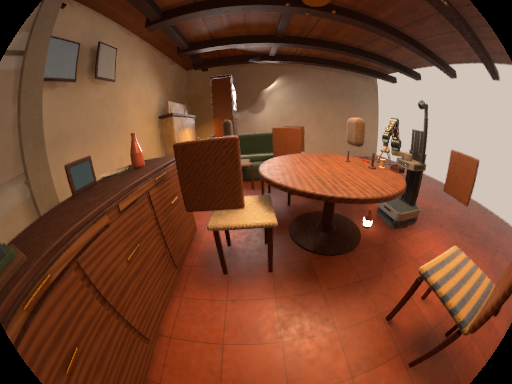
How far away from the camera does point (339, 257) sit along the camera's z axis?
1.401 meters

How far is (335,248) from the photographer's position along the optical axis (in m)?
1.481

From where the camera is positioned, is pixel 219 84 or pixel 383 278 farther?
pixel 219 84

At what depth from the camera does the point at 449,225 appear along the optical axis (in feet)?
4.457

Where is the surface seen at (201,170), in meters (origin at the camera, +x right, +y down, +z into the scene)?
(-0.384, -0.152, 1.174)

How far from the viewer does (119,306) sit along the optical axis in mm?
518

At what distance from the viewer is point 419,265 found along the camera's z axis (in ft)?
3.380

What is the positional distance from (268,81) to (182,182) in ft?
15.996

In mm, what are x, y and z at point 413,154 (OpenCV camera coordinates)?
(1939, -462, 1471)

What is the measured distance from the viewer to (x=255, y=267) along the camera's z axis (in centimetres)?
140.4

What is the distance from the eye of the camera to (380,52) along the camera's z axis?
2495 millimetres

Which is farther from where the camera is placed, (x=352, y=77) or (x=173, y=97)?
(x=352, y=77)

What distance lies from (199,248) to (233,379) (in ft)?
4.237

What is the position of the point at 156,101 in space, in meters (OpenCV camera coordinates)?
(-2.095, -1.905, 2.881)

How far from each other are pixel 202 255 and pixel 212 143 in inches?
42.34

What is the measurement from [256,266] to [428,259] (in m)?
1.809

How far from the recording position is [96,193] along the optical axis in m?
0.706

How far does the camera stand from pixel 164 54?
2.796 m

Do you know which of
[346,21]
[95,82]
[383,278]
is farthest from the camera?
[346,21]

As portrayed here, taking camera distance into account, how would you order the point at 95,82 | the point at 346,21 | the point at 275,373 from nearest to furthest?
1. the point at 275,373
2. the point at 95,82
3. the point at 346,21

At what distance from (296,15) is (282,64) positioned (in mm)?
2752

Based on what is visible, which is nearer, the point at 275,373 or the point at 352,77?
the point at 275,373

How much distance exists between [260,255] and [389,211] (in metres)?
1.622
